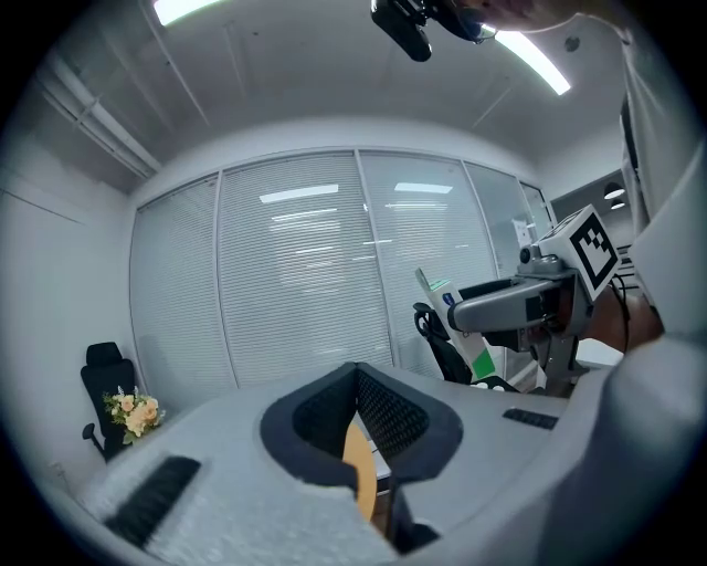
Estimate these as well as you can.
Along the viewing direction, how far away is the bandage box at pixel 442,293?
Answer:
Approx. 15.2 cm
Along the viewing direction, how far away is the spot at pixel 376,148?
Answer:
Approx. 118.4 cm
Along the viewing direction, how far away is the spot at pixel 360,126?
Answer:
Approx. 120.8 cm
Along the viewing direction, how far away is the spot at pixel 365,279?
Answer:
Approx. 109.2 cm
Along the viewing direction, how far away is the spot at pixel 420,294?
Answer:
Approx. 112.7 cm
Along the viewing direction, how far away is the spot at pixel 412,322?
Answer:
Approx. 110.2 cm
